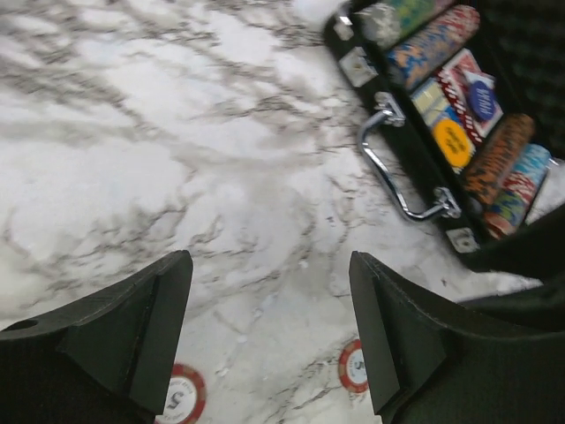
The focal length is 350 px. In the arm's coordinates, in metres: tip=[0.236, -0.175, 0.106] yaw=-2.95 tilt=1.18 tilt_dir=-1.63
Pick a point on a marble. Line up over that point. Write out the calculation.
Marble: pixel (171, 125)
Going straight down, the gripper lands at: (201, 273)
Offset right in the picture ≈ -0.027 m
Offset up in the picture ≈ 0.098 m
Picture right, in the arm's axes = (cos(yaw), sin(yaw)) = (cos(-2.95), sin(-2.95)) = (-0.982, -0.190)
Picture up, in the arm's axes = (-sin(yaw), cos(yaw)) = (0.190, -0.982)
Move = offset right × picture right + offset up × picture up = -0.027 × (-0.982, -0.190) + 0.098 × (0.190, -0.982) = (0.045, -0.091) m
New position = tip + move = (0.236, -0.175) + (0.045, -0.091) = (0.281, -0.266) m
Length of the move = √(0.045² + (-0.091)²) = 0.102 m
Lined up already (within 0.02 m)? 0.102 ≥ 0.02, so no
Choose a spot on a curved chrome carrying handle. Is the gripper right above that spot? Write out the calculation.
Curved chrome carrying handle: pixel (389, 115)
Going straight down, the gripper lands at: (201, 273)
Offset right in the picture ≈ 0.149 m
Offset up in the picture ≈ 0.140 m
Picture right, in the arm's axes = (cos(yaw), sin(yaw)) = (cos(-2.95), sin(-2.95)) = (-0.982, -0.190)
Picture up, in the arm's axes = (-sin(yaw), cos(yaw)) = (0.190, -0.982)
Move = offset right × picture right + offset up × picture up = 0.149 × (-0.982, -0.190) + 0.140 × (0.190, -0.982) = (-0.120, -0.166) m
New position = tip + move = (0.236, -0.175) + (-0.120, -0.166) = (0.116, -0.341) m
Length of the move = √((-0.120)² + (-0.166)²) = 0.205 m
Lined up (within 0.02 m)? 0.205 ≥ 0.02, so no
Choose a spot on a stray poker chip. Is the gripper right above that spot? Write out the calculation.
Stray poker chip: pixel (351, 371)
Going straight down, the gripper lands at: (201, 273)
Offset right in the picture ≈ 0.126 m
Offset up in the picture ≈ -0.073 m
Picture right, in the arm's axes = (cos(yaw), sin(yaw)) = (cos(-2.95), sin(-2.95)) = (-0.982, -0.190)
Picture up, in the arm's axes = (-sin(yaw), cos(yaw)) = (0.190, -0.982)
Move = offset right × picture right + offset up × picture up = 0.126 × (-0.982, -0.190) + (-0.073) × (0.190, -0.982) = (-0.138, 0.048) m
New position = tip + move = (0.236, -0.175) + (-0.138, 0.048) = (0.098, -0.127) m
Length of the move = √((-0.138)² + 0.048²) = 0.146 m
Lined up (within 0.02 m)? 0.146 ≥ 0.02, so no
